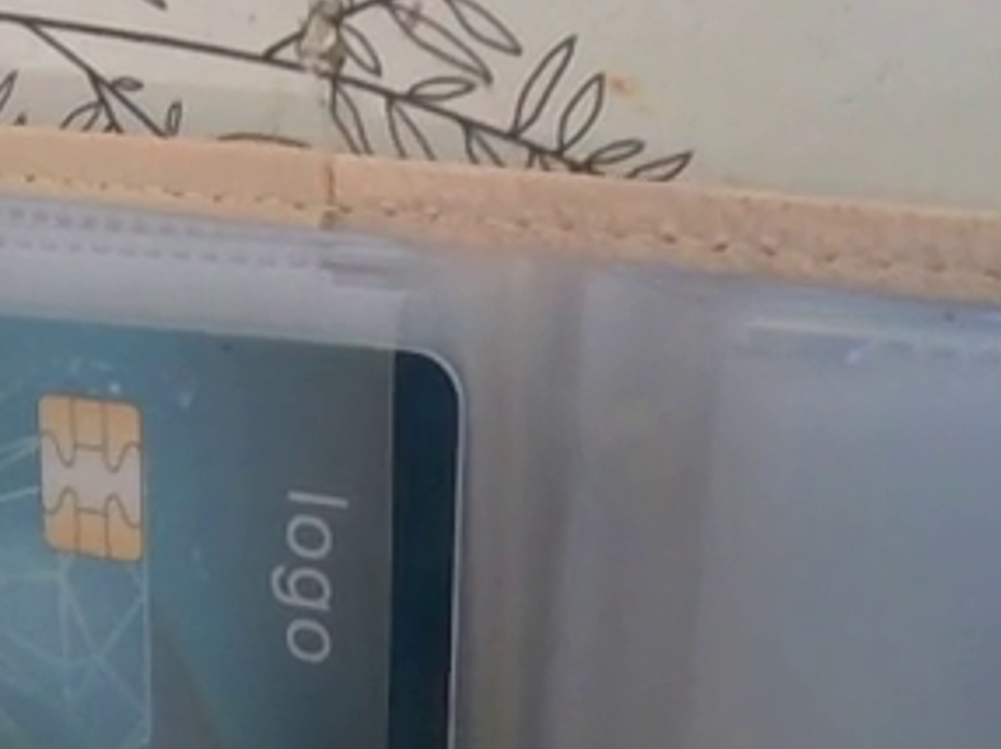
**If the robot must leave behind whichever item appears nearer the bottom of the photo, which of the gold chip at (x=99, y=477) or the dark teal card at (x=110, y=677) does it take?**
the gold chip

**If the hand sits mid-frame, which side of it, left or right, has more room to spare because of the gold chip at (x=99, y=477)?**
right

